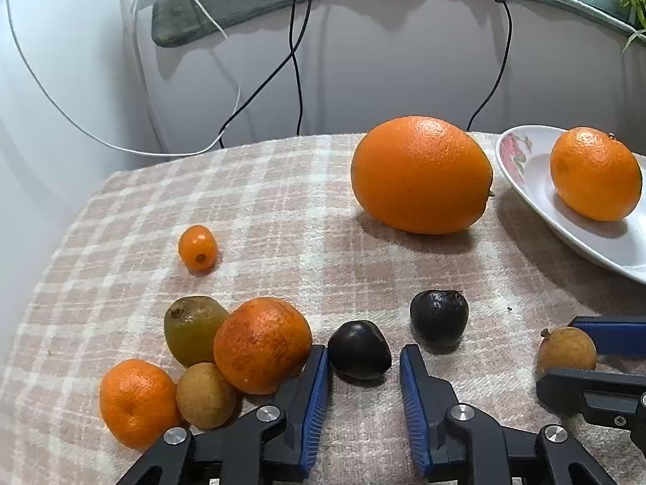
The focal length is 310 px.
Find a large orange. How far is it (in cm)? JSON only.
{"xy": [420, 175], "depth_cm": 13.8}
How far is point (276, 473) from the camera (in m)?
0.066
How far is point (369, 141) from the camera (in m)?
0.149
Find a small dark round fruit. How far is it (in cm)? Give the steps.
Pixel: (358, 348)
Edges: (327, 350), (389, 350)
Size in pixels = 389 − 327 = 62 px
Actual size ≈ 2.3 cm
Distance = focal length × actual size / size in pixels = 310 × 2.3 / 62 = 11.5 cm
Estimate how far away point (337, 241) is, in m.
0.173
